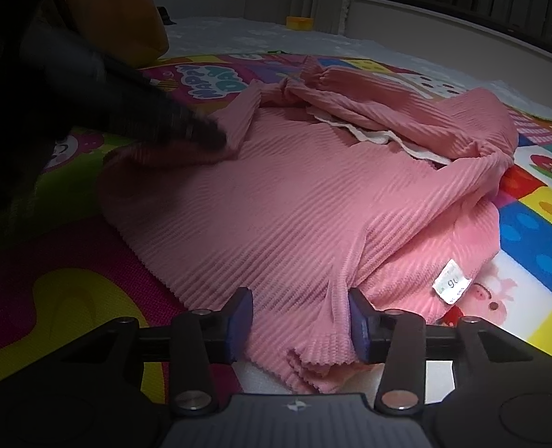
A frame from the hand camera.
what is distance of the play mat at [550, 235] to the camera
9.1 in
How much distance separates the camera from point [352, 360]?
4.4 in
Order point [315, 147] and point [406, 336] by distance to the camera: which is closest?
Point [406, 336]
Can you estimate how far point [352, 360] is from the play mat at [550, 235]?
9.5 in
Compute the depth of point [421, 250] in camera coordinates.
6.2 in
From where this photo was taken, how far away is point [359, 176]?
8.4 in
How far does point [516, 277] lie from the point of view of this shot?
7.4 in
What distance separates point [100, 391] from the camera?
2.2 in
